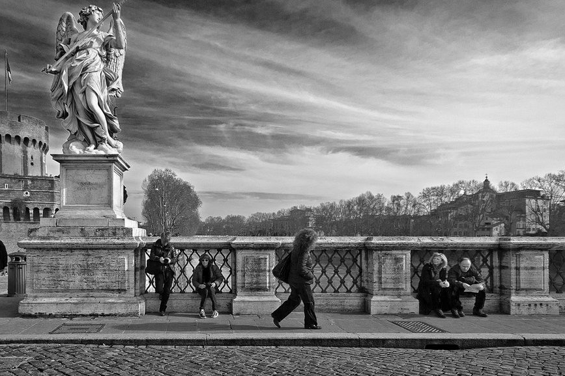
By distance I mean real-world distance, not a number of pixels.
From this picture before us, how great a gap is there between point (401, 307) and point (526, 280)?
7.50ft

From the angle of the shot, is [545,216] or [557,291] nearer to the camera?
[557,291]

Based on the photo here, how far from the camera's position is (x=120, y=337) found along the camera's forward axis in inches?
205

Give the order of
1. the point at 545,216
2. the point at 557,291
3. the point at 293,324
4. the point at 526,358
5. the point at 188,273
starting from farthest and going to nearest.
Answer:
the point at 545,216, the point at 188,273, the point at 557,291, the point at 293,324, the point at 526,358

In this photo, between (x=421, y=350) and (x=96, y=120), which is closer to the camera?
(x=421, y=350)

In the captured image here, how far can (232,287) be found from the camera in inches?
282

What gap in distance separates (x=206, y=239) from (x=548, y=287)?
5978 mm

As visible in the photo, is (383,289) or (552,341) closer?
(552,341)

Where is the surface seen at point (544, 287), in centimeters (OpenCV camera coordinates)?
(455, 173, 731)

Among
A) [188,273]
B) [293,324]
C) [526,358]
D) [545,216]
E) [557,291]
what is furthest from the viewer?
[545,216]

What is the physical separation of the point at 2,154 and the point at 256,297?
77384 millimetres

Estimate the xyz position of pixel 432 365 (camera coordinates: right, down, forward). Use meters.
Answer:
(1.65, 1.95, 4.58)

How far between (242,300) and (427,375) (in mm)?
3357

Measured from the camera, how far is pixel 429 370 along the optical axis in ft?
14.4

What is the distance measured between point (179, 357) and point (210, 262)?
2.16m

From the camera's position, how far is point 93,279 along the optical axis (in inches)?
258

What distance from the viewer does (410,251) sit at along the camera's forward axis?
730 centimetres

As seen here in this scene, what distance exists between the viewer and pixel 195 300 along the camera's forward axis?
23.2 feet

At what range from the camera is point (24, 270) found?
9.70 m

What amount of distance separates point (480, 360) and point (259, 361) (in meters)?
2.53

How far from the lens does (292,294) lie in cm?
599

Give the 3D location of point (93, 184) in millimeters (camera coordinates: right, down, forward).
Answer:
(-3171, -52, 6908)

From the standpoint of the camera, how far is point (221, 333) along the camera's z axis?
5.45 meters
